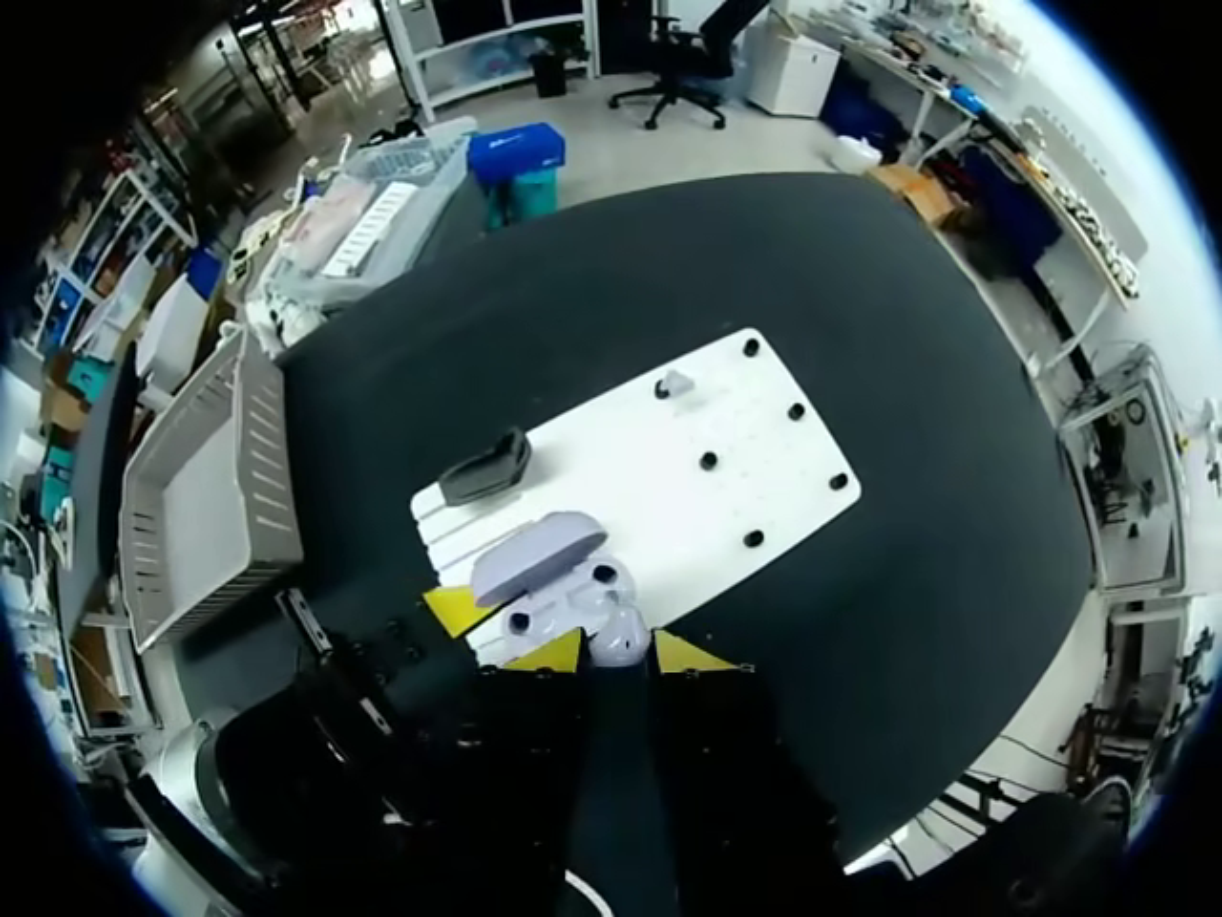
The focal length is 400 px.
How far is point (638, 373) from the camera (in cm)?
29.7
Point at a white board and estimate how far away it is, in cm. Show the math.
Pixel: (617, 459)
Endpoints: (580, 406), (692, 610)
Size in the image = √((692 - 580)² + (610 - 406)²) = 233 px
True size ≈ 15.9 cm
Depth = focal length · true size / size in the image = 400 · 15.9 / 233 = 27.3 cm
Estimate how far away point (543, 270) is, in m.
0.325
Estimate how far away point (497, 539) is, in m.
0.260
